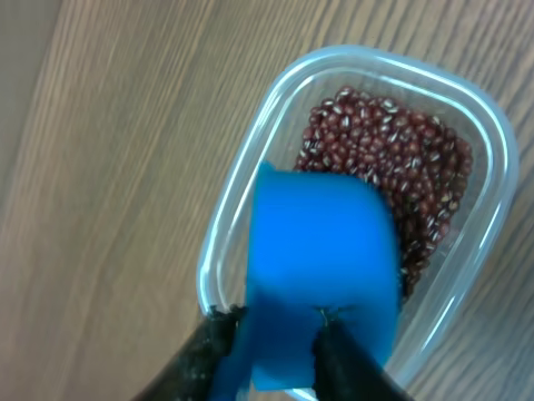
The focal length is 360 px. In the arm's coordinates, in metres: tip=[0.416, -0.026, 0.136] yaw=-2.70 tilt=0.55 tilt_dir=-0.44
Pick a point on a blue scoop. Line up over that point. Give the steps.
Blue scoop: at (323, 250)
Spot straight below the gripper: (290, 322)
Offset right in the picture ≈ 0.006 m
Offset up in the picture ≈ 0.019 m
Picture right, in the arm's axes = (cos(yaw), sin(yaw)) = (cos(-2.70), sin(-2.70)) = (-0.904, -0.427)
Picture up, in the arm's axes = (-sin(yaw), cos(yaw)) = (0.427, -0.904)
Move = offset right × picture right + offset up × picture up = 0.006 × (-0.904, -0.427) + 0.019 × (0.427, -0.904) = (0.003, -0.020) m
Target = tip + move = (0.416, -0.026) + (0.003, -0.020) = (0.419, -0.046) m
Distance to move = √(0.003² + (-0.020)²) = 0.02022 m
Lined up before moving (within 0.02 m)? 0.02022 ≥ 0.02, so no
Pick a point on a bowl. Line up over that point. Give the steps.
Bowl: at (382, 72)
Spot straight below the gripper: (290, 322)
Offset right in the picture ≈ 0.017 m
Offset up in the picture ≈ 0.089 m
Picture right, in the arm's axes = (cos(yaw), sin(yaw)) = (cos(-2.70), sin(-2.70)) = (-0.904, -0.427)
Picture up, in the arm's axes = (-sin(yaw), cos(yaw)) = (0.427, -0.904)
Move = offset right × picture right + offset up × picture up = 0.017 × (-0.904, -0.427) + 0.089 × (0.427, -0.904) = (0.023, -0.088) m
Target = tip + move = (0.416, -0.026) + (0.023, -0.088) = (0.439, -0.114) m
Distance to move = √(0.023² + (-0.088)²) = 0.091 m
Lined up before moving (within 0.02 m)? 0.091 ≥ 0.02, so no
